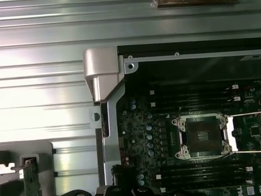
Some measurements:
[request] Can you tell how far the gpu at pixel column 33, row 187 is from the camera?
A) 89 cm
B) 51 cm
C) 29 cm
D) 17 cm
[reply] C
[request] Tell me the distance from the viewpoint to the open CPU socket at pixel column 203, row 135.
A) 37 cm
B) 73 cm
[reply] A
[request] i need the depth for the spot at pixel column 116, row 136
A) 5 cm
B) 23 cm
C) 10 cm
D) 2 cm
[reply] B
[request] Please report the distance between the lens and the spot at pixel column 191, row 107.
A) 21 cm
B) 38 cm
C) 6 cm
D) 11 cm
[reply] B
[request] Tell me how far into the scene the spot at pixel column 206, row 115 sits, measured from the camera.
A) 23 cm
B) 62 cm
C) 38 cm
[reply] C
[request] How far off is the open CPU socket at pixel column 203, row 135 from the gpu at pixel column 33, row 187?
A) 62 cm
B) 28 cm
C) 135 cm
D) 13 cm
[reply] B
[request] I'd like the distance from the camera to the spot at pixel column 260, row 95.
A) 10 cm
B) 80 cm
C) 20 cm
D) 40 cm
[reply] D
